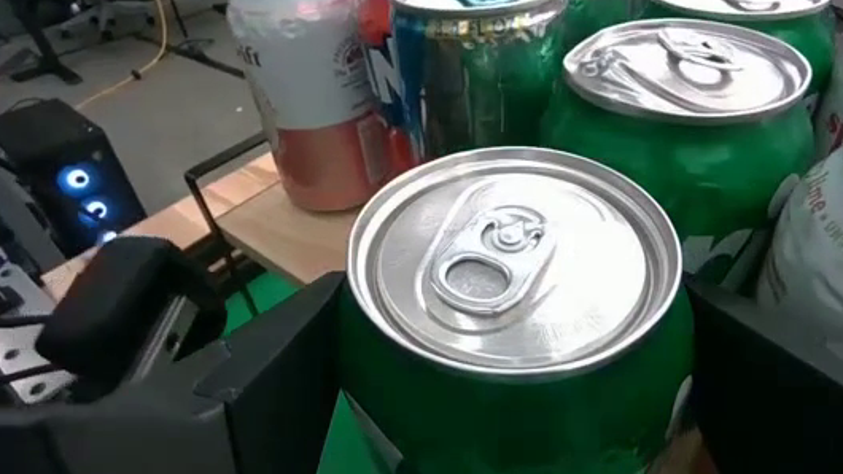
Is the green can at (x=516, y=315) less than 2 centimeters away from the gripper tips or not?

No

